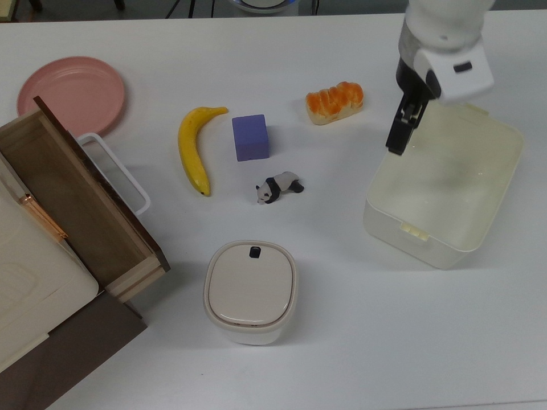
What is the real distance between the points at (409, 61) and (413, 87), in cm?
4.7
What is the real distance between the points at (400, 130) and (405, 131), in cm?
1.0
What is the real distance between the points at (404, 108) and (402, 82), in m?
0.038
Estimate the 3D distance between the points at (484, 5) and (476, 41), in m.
0.066
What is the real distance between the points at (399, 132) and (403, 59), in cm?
9.6
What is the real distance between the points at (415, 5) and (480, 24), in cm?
7.4
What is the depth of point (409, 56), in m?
0.595
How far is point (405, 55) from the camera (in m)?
0.602
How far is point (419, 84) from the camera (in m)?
0.631
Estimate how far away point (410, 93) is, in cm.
65.2
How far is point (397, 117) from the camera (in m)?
0.658
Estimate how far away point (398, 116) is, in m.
0.658
